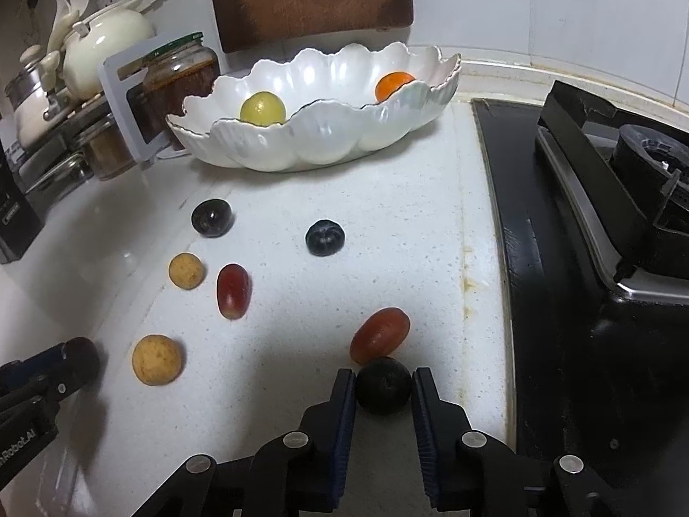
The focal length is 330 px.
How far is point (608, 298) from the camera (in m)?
0.14
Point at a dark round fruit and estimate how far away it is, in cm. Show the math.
Pixel: (383, 383)
Edges: (368, 411), (398, 361)
Apparent size = √((398 - 368)² + (411 - 361)²) = 58 px
Real size ≈ 2.2 cm
Distance from the camera = focal length · real size / apparent size = 330 · 2.2 / 58 = 12.5 cm
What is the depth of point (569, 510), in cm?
4.5
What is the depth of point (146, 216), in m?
0.24
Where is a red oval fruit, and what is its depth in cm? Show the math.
Pixel: (385, 328)
Edges: (354, 361), (403, 312)
Apparent size = √((403 - 354)² + (361 - 312)²) = 69 px
Real size ≈ 2.9 cm
Distance from the camera = focal length · real size / apparent size = 330 · 2.9 / 69 = 13.9 cm
